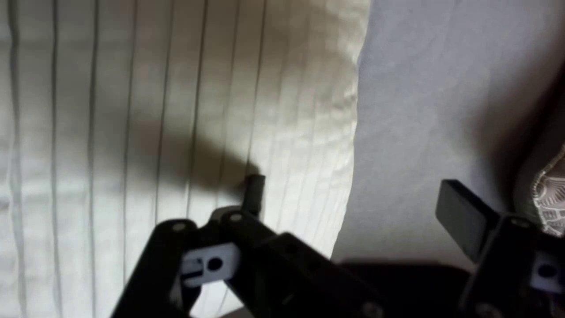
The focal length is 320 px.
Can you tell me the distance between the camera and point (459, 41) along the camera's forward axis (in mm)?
443

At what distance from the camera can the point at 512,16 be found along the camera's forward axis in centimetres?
49.9

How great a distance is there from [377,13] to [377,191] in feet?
0.687

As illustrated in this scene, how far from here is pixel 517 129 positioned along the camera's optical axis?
53.2 cm

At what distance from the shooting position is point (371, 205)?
0.404m

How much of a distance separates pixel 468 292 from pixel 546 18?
67.8 cm

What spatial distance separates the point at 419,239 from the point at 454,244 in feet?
0.268

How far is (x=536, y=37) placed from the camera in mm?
534

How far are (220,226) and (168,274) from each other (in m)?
0.029

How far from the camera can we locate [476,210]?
0.128 metres

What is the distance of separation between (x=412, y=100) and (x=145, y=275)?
0.395 meters

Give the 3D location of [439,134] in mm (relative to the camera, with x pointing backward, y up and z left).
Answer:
(-443, 34, -212)

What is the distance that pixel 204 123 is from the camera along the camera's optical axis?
0.149 meters

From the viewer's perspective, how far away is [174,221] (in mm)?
110

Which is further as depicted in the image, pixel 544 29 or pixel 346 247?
pixel 544 29

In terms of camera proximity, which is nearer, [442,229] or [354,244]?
[354,244]

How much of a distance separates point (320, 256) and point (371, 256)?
35.7 centimetres

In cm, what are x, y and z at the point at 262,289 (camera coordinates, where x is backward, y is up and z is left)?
(-9.9, -3.9, 0.7)

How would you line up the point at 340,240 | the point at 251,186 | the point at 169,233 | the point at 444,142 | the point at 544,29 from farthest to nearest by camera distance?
the point at 544,29 > the point at 444,142 > the point at 340,240 > the point at 251,186 > the point at 169,233

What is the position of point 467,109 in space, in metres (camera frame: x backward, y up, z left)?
(-0.464, 0.072, -0.261)

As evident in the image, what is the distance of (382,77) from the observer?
0.382 m

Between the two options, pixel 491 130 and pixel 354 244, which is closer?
pixel 354 244

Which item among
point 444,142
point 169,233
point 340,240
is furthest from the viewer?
point 444,142
